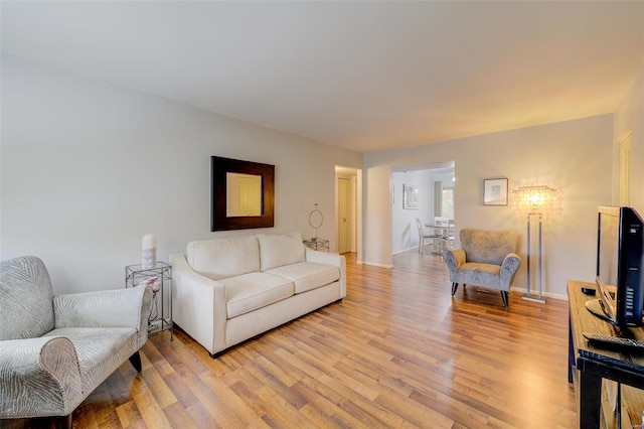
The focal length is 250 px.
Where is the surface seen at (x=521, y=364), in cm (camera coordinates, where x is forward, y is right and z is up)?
(203, 159, -119)

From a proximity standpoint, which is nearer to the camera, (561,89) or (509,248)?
(561,89)

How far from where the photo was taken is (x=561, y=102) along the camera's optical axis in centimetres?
279

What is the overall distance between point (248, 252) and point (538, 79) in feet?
11.1

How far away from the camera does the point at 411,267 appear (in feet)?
17.6

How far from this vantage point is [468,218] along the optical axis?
165 inches

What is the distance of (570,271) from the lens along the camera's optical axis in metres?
3.44

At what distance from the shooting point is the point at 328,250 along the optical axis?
15.2ft

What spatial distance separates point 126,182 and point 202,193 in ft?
2.45

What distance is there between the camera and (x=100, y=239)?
2.34 metres

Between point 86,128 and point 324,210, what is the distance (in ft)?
10.7

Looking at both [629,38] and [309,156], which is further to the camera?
[309,156]

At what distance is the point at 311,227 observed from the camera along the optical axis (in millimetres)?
4395

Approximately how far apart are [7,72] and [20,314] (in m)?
1.81

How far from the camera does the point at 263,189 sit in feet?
11.8

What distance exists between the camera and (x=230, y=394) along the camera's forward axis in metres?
1.72

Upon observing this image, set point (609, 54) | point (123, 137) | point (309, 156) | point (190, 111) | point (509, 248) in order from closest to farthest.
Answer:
point (609, 54), point (123, 137), point (190, 111), point (509, 248), point (309, 156)

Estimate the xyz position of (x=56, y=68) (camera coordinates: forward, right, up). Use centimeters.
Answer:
(213, -222, 122)

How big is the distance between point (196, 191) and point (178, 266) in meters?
0.90

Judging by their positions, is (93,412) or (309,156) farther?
(309,156)

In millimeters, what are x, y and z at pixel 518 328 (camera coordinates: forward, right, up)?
(2629, 2029, -1178)

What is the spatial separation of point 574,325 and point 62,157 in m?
3.75

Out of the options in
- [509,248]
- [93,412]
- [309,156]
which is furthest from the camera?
[309,156]
